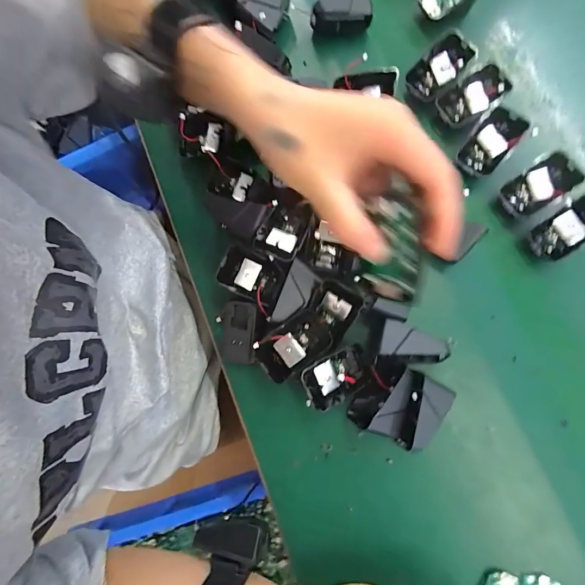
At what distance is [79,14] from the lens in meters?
0.242

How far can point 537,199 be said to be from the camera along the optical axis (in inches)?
14.48

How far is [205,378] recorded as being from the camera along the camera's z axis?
1.431 ft

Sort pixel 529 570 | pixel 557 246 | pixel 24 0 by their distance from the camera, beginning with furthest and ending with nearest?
pixel 557 246
pixel 529 570
pixel 24 0

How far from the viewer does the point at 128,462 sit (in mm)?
404

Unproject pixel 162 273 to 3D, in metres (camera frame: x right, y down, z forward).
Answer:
(-0.145, -0.021, 0.386)

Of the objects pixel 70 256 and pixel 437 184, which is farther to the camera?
pixel 70 256

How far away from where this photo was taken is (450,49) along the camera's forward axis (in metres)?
0.379

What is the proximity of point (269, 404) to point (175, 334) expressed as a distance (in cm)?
13.9

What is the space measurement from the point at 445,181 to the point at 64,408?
0.946 feet

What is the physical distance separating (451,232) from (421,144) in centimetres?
5.3

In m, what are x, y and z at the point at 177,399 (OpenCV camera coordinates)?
(-0.136, 0.127, 0.410)

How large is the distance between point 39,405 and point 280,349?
188 mm

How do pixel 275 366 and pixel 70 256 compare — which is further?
pixel 275 366

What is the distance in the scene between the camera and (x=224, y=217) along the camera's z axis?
0.361 metres

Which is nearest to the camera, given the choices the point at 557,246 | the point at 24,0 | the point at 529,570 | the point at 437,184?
the point at 437,184

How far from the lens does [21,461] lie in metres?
0.206

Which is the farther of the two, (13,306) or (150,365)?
(150,365)

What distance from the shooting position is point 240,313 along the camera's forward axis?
1.097ft

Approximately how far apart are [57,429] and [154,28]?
0.277 meters

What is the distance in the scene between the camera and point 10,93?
0.230m

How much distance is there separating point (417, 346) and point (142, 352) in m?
0.278

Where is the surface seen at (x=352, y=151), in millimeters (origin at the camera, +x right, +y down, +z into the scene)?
(32, -75, 184)
